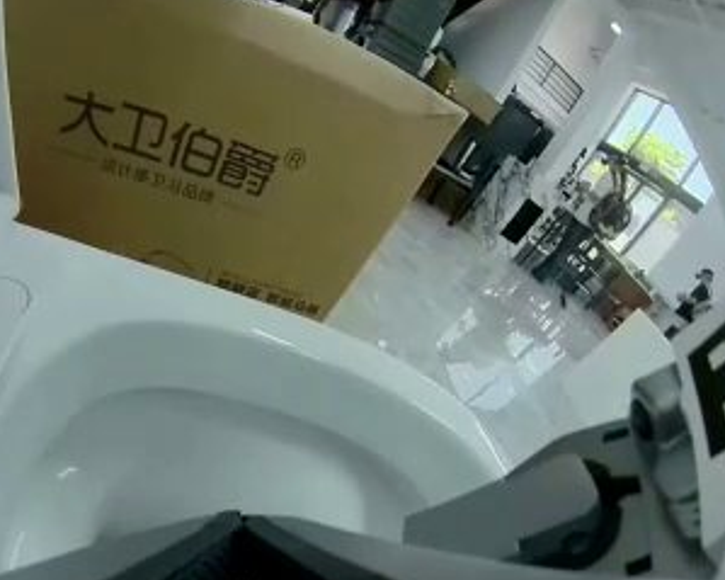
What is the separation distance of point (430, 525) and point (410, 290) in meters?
1.606

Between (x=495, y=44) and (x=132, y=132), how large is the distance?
4168 millimetres

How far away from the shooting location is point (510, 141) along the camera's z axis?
3697 mm

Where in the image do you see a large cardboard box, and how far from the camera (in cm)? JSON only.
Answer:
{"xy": [200, 154], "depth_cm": 51.6}

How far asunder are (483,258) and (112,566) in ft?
11.211

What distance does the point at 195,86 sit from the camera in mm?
456

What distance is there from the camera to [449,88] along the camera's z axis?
3115mm

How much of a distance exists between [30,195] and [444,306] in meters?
1.742

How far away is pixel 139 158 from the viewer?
0.488m

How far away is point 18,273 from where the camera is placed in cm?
15.3

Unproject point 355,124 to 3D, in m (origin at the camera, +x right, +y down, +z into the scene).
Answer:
(-0.001, -0.253, 0.564)

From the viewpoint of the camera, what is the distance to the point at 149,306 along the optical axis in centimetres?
21.6

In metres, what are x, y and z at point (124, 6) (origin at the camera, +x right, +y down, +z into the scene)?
(-0.276, -0.398, 0.360)

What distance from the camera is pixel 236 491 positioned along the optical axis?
1.050 feet

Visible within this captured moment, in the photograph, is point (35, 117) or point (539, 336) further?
point (539, 336)

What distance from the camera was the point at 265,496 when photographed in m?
0.330

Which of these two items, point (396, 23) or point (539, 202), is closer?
point (396, 23)

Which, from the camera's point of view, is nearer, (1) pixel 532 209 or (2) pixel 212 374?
(2) pixel 212 374
